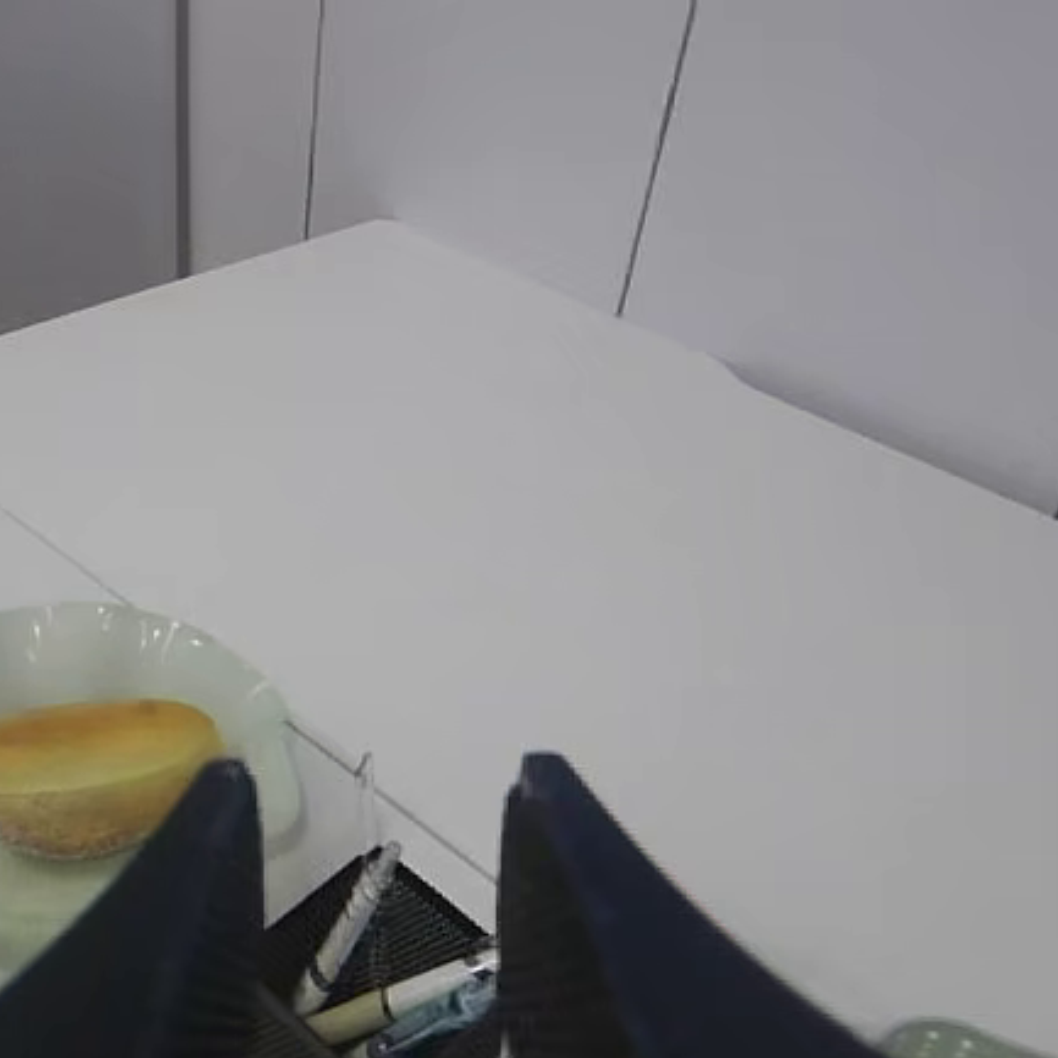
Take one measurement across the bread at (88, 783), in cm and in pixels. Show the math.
Real span ≈ 6.6 cm
Edges: (76, 705), (99, 852)
Apparent span = √((99 − 76)² + (852 − 705)²) = 149 px
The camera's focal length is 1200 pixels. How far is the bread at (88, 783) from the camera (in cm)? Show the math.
Depth = focal length × real span ÷ apparent span = 1200 × 6.6 ÷ 149 = 53.2 cm
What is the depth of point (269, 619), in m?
0.719
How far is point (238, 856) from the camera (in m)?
0.098
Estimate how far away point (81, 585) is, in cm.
72.5
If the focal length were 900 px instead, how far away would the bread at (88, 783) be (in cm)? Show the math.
Depth = focal length × real span ÷ apparent span = 900 × 6.6 ÷ 149 = 39.9 cm
